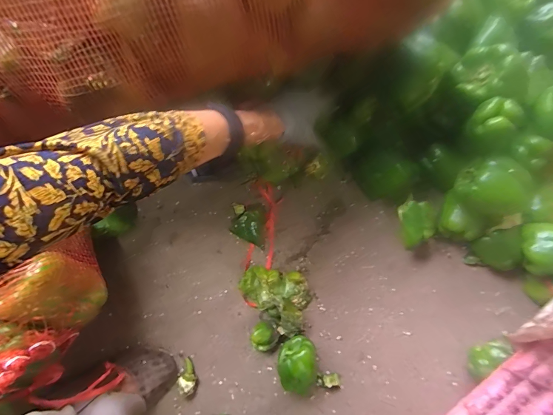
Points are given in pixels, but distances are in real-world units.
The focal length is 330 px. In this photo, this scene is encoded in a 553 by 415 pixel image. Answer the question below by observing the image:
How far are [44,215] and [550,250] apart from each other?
2.219 feet

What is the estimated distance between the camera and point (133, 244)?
24.53 inches

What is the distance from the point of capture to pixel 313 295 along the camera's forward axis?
0.607 m

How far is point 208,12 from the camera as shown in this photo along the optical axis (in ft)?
1.102

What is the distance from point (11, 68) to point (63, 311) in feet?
0.954

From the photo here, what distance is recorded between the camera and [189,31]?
34.2 cm

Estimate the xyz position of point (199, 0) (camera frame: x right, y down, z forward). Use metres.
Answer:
(-0.077, -0.207, 0.326)

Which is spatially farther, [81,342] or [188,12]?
[81,342]

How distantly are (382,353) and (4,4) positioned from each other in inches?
27.91

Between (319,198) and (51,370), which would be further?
(319,198)

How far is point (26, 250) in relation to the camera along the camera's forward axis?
0.197m

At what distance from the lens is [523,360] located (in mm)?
490

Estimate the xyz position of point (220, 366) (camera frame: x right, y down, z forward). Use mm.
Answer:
(-102, 287, 590)

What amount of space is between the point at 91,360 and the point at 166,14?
1.859 ft

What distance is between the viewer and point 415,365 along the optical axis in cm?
59.5

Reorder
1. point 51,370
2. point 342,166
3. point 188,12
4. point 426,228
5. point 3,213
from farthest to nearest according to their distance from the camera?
point 342,166, point 426,228, point 51,370, point 188,12, point 3,213

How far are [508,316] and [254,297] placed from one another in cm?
47.7

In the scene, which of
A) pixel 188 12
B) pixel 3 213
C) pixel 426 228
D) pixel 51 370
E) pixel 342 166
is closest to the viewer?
pixel 3 213

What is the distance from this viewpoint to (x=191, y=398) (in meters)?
0.581

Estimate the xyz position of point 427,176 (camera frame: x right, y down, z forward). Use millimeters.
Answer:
(287, -59, 620)

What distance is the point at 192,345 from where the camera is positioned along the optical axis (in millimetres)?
596

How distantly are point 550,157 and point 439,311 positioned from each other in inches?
12.92

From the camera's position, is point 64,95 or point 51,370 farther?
point 51,370
